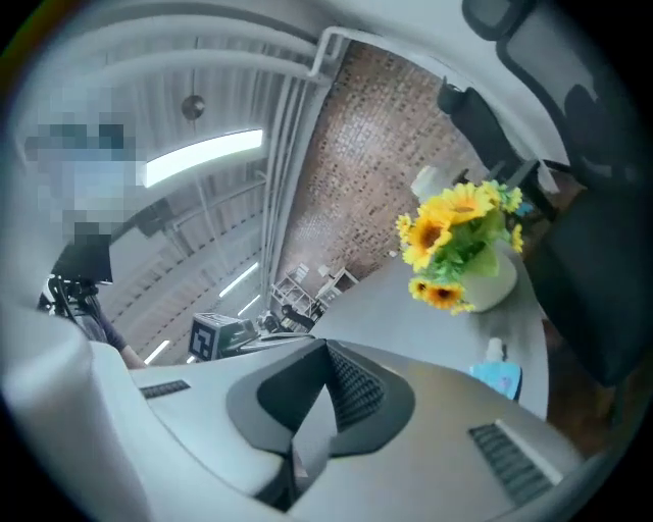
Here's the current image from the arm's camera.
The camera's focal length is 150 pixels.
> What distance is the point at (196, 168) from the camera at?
~115 cm
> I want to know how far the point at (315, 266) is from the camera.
~371 cm
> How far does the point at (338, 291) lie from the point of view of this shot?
~279 cm
